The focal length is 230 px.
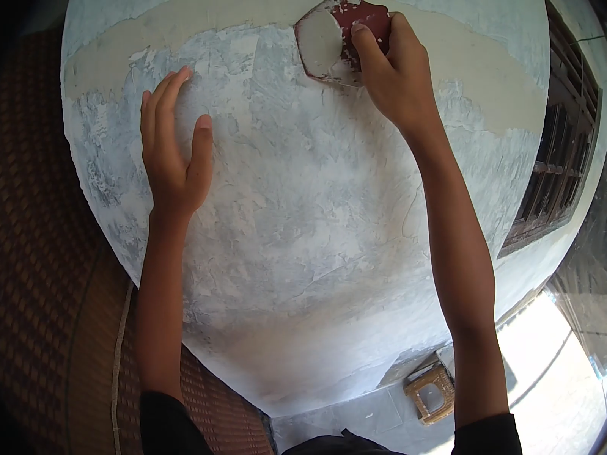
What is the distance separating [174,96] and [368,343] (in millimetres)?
740

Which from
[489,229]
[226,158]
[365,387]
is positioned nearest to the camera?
[226,158]

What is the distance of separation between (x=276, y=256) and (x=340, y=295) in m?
0.17

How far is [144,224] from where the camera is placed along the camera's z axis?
263mm

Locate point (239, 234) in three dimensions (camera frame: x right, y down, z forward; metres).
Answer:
(-0.087, 0.009, 0.309)

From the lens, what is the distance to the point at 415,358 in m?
0.95

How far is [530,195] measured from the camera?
497mm

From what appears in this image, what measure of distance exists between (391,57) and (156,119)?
0.20 meters

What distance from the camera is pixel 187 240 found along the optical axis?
29.5 cm

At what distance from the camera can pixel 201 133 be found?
0.593 feet

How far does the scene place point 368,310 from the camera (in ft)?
1.64

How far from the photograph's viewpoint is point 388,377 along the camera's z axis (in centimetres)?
105.8

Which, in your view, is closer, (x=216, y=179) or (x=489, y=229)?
(x=216, y=179)

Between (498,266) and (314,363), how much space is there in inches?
27.52

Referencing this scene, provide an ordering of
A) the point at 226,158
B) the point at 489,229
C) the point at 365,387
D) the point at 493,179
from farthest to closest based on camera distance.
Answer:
1. the point at 365,387
2. the point at 489,229
3. the point at 493,179
4. the point at 226,158

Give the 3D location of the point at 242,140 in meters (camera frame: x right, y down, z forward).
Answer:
(-0.068, -0.095, 0.237)

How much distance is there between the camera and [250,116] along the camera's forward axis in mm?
223

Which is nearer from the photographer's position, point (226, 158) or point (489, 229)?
point (226, 158)

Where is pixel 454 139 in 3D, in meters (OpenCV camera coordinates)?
(0.228, -0.137, 0.283)

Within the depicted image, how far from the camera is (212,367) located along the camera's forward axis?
534 mm

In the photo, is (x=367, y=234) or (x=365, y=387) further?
(x=365, y=387)

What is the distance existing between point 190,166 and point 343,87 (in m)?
0.18

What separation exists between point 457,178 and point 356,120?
0.13 m
